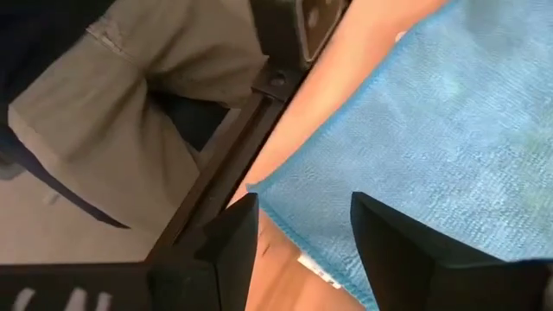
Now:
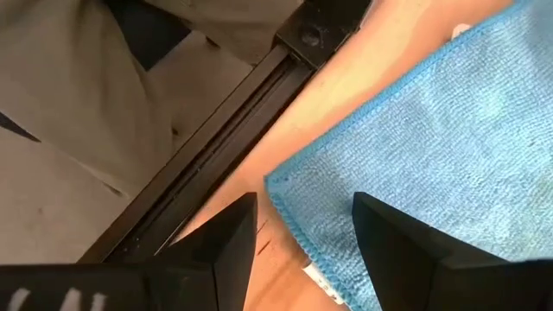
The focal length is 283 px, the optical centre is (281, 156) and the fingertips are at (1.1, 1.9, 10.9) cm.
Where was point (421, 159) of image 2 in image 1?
[391, 148]
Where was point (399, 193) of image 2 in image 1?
[378, 182]
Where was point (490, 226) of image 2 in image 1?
[481, 194]
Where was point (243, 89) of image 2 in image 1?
[234, 130]
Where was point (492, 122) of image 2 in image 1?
[455, 100]
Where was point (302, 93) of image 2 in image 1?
[280, 122]
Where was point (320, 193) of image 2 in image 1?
[303, 194]
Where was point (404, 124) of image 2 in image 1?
[370, 123]
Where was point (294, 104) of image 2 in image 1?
[274, 131]
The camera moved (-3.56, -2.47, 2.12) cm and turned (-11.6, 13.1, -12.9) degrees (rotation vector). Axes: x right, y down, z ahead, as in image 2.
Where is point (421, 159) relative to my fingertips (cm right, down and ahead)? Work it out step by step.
In image 1: (391, 148)
Lens distortion: small
With the camera's turn undone = (391, 148) rotated by (11.6, -13.1, 12.9) degrees = (328, 109)
Shift in x = 328 − 421 = -93 px
Pixels from centre = 328 − 281 = 47 px
Depth = (focal length × move right − pixels from centre × move ahead) ÷ shift = (283 × (-3.56) − 47 × 2.12) ÷ (-93) = (-1007.48 − 99.64) ÷ (-93) = -1107.12 ÷ (-93) = 11.9 cm
Right of the camera = (x − centre x) × depth ÷ focal length = (421 − 281) × 11.9 ÷ 283 = 5.9 cm
Down from the camera = (y − centre y) × depth ÷ focal length = (159 − 156) × 11.9 ÷ 283 = 0.1 cm
From the fingertips = (right, down, depth) − fingertips = (5.9, 0.1, 11.9) − (1.1, 1.9, 10.9) = (4.8, -1.8, 1.0) cm
Between the fingers? no
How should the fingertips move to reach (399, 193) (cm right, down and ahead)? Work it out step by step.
In image 1: (378, 182)
Lens distortion: small
With the camera's turn undone = (378, 182) rotated by (11.6, -13.1, 12.9) degrees = (308, 138)
Shift in x = 308 − 399 = -91 px
Pixels from centre = 308 − 281 = 27 px
Depth = (focal length × move right − pixels from centre × move ahead) ÷ shift = (283 × (-3.56) − 27 × 2.12) ÷ (-91) = (-1007.48 − 57.24) ÷ (-91) = -1064.72 ÷ (-91) = 11.7 cm
Right of the camera = (x − centre x) × depth ÷ focal length = (399 − 281) × 11.7 ÷ 283 = 4.9 cm
Down from the camera = (y − centre y) × depth ÷ focal length = (193 − 156) × 11.7 ÷ 283 = 1.5 cm
From the fingertips = (right, down, depth) − fingertips = (4.9, 1.5, 11.7) − (1.1, 1.9, 10.9) = (3.8, -0.4, 0.8) cm
Between the fingers? maybe
